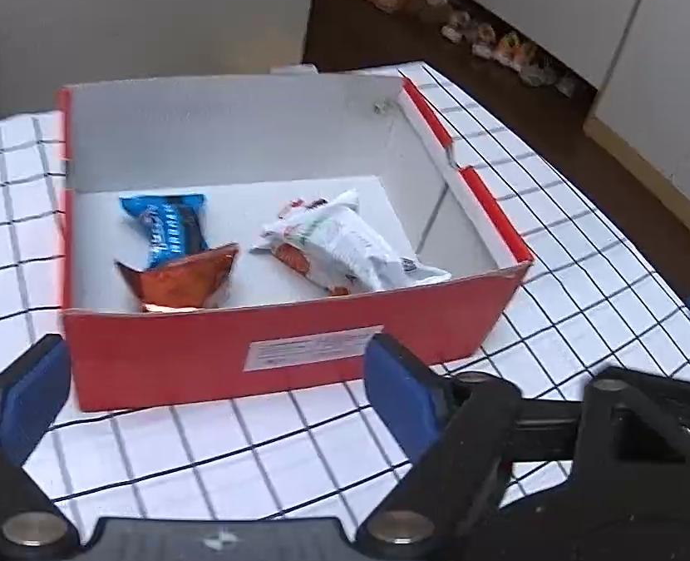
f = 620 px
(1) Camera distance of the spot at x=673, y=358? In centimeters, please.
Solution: 49.9
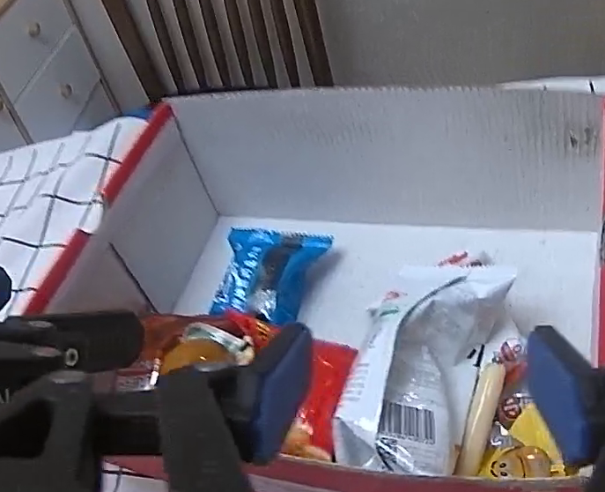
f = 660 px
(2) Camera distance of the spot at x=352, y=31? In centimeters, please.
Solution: 118.9
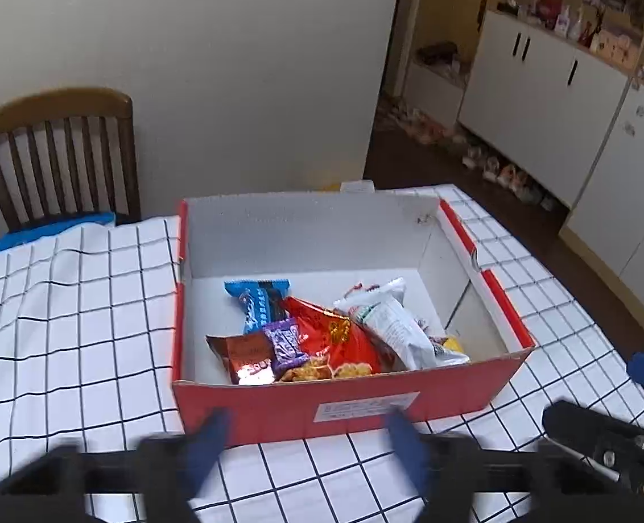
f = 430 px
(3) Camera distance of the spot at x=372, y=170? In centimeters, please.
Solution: 226.2
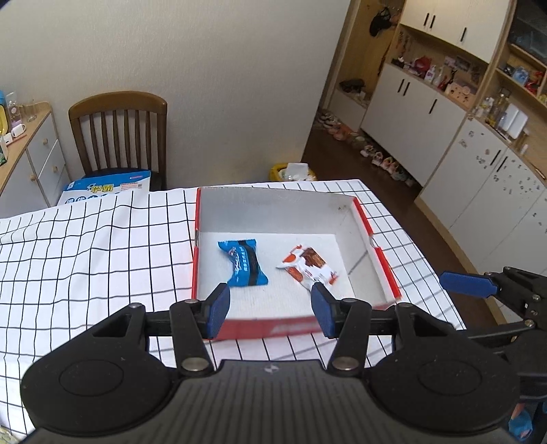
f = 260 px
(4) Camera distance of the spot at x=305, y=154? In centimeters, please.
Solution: 218.9
